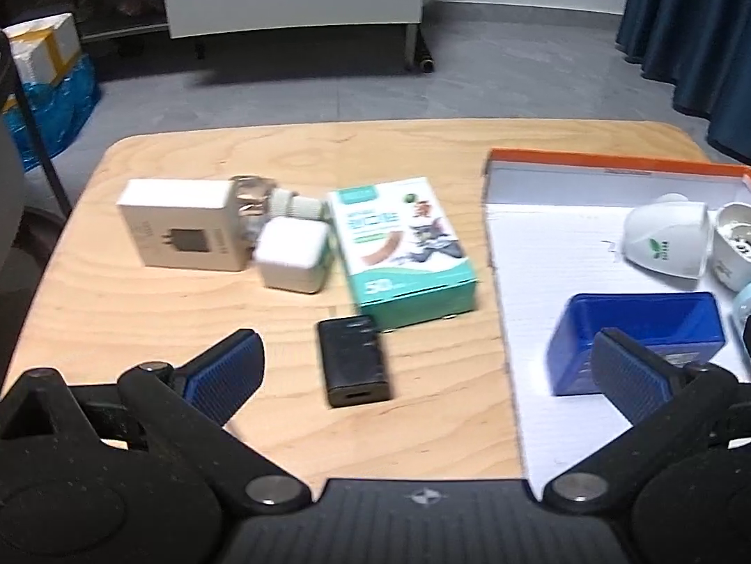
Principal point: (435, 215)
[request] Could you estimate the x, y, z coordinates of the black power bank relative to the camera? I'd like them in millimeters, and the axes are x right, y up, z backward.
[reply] (-36, -72, -256)
